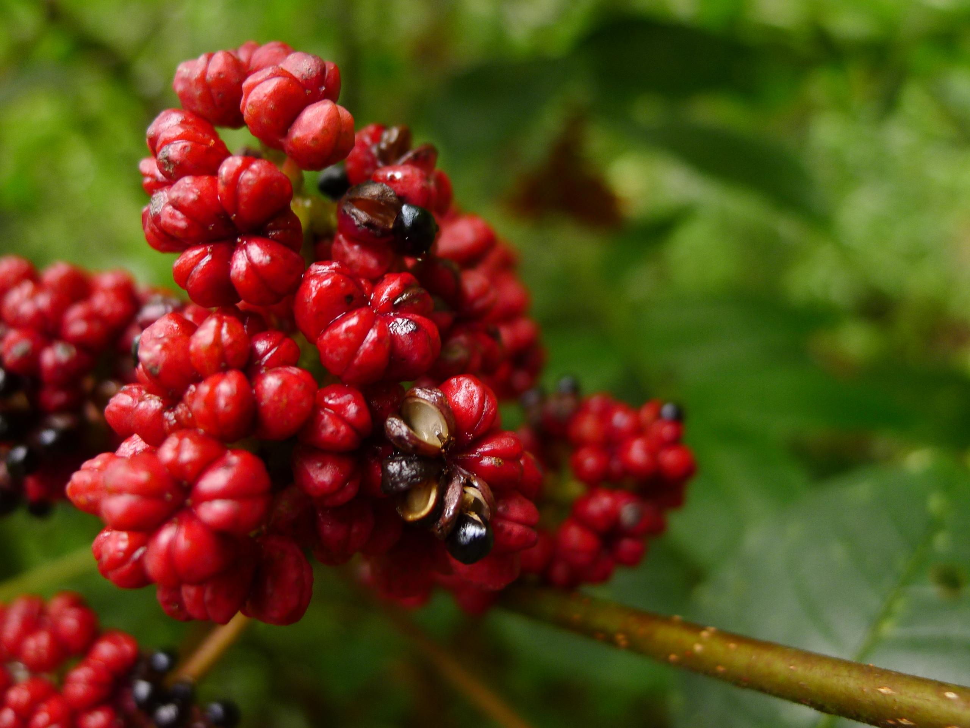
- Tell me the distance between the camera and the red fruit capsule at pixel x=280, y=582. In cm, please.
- It's roughly 9.3 cm from the lens.
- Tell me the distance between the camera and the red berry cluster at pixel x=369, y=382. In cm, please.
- It's roughly 9.6 cm from the lens.
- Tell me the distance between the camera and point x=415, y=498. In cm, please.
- It's roughly 9.3 cm from the lens.
